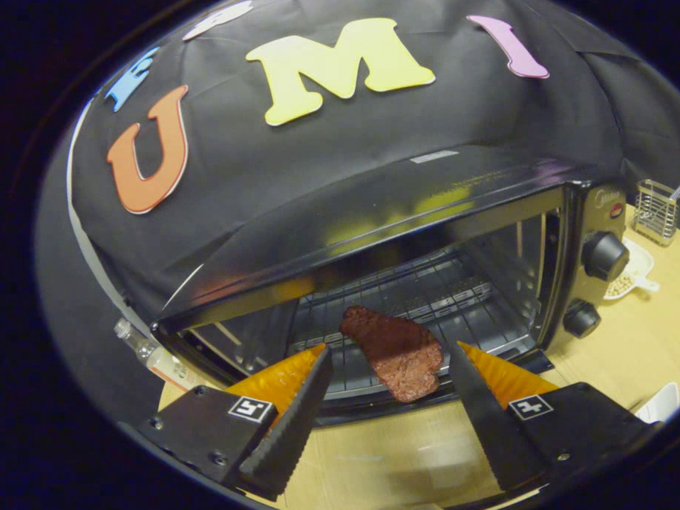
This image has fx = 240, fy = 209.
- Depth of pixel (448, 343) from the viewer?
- 0.181 m.
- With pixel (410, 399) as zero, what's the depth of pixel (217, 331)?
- 0.036 m.
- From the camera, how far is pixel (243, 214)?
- 0.455 m.
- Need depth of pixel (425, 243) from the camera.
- 0.088 m.
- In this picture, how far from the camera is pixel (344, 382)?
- 0.189 m.
